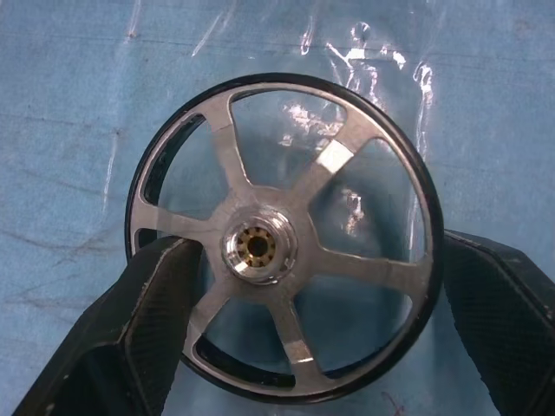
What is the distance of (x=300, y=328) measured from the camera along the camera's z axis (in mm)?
84

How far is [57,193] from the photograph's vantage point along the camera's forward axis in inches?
4.92

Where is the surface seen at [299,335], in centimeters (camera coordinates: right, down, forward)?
(0.5, 3.1, 8.4)

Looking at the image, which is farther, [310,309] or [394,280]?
[310,309]

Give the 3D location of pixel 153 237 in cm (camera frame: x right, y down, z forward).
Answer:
(-3.5, 0.8, 9.7)

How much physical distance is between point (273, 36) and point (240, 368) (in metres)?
0.111

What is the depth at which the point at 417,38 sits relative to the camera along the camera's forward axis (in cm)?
11.7

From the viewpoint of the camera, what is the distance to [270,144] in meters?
0.118

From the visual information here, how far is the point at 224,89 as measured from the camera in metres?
0.083

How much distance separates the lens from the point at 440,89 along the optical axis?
0.114m

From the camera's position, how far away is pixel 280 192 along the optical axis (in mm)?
81

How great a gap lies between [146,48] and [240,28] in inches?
1.43

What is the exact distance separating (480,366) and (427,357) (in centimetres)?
3.0

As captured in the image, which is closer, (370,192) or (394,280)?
(394,280)

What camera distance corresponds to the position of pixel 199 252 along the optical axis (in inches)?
3.59

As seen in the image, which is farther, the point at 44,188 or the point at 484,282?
the point at 44,188

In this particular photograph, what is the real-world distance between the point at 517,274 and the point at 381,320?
4.8 centimetres

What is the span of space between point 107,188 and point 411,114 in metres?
0.109

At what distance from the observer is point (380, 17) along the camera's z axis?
0.392 feet

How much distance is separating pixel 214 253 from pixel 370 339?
0.057 m

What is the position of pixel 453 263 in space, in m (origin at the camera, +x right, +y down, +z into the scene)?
(0.043, 0.013, 0.085)
